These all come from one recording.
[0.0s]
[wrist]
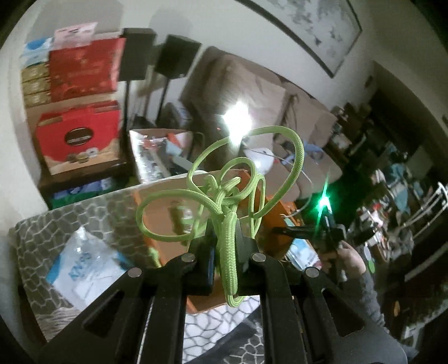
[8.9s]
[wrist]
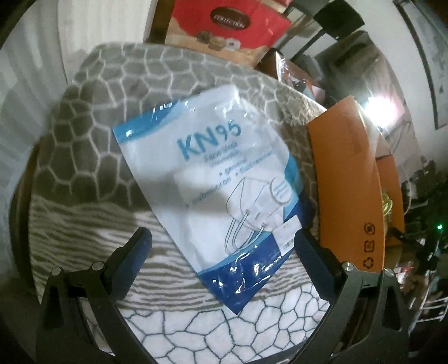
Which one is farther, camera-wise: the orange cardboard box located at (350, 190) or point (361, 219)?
The orange cardboard box located at (350, 190).
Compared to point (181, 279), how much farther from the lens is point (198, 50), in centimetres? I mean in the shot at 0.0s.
64.2 cm.
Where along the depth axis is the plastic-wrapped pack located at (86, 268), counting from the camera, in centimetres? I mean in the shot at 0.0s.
22.8 cm.
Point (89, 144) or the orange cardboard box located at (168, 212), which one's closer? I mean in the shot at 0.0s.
The orange cardboard box located at (168, 212).
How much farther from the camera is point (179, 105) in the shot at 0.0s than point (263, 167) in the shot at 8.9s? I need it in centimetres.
85.8 cm.
